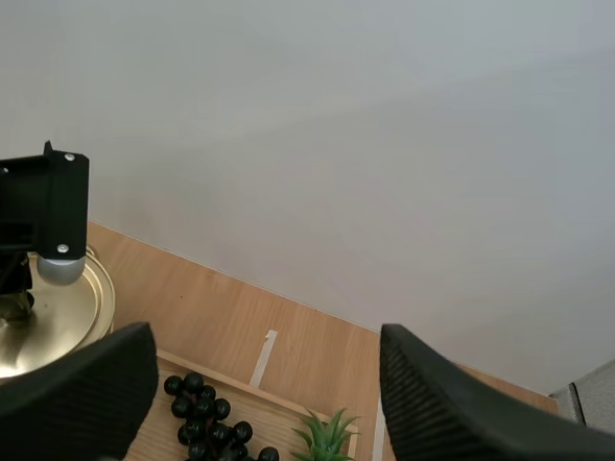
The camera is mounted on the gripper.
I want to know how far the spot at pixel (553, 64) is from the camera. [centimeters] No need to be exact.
~30 centimeters.
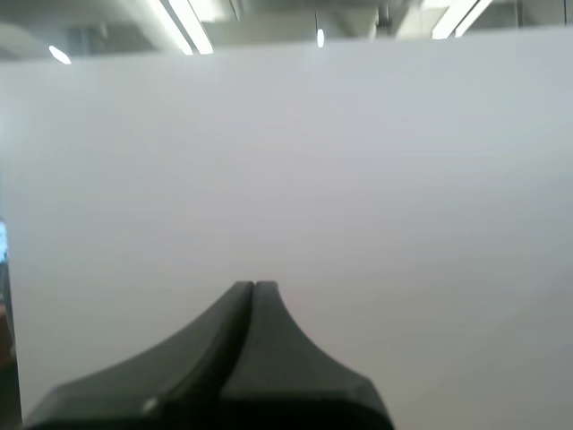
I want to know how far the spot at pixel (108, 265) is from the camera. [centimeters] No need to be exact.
~55 centimeters.
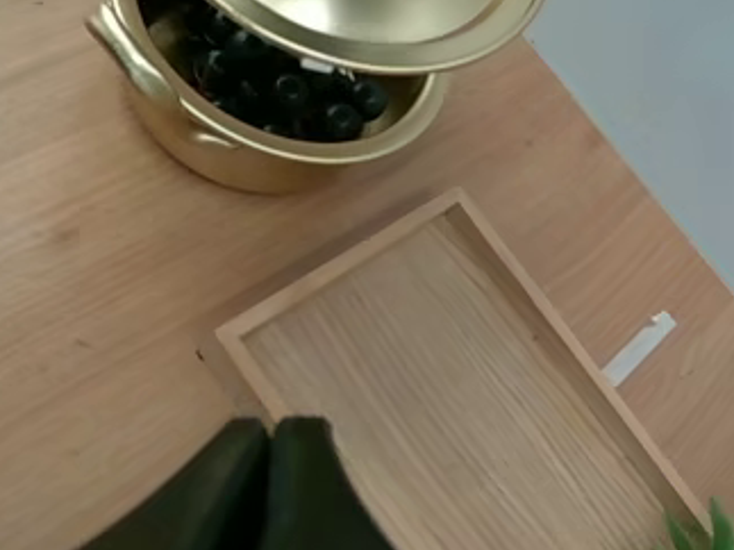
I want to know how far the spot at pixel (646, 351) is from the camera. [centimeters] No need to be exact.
~50 centimeters.
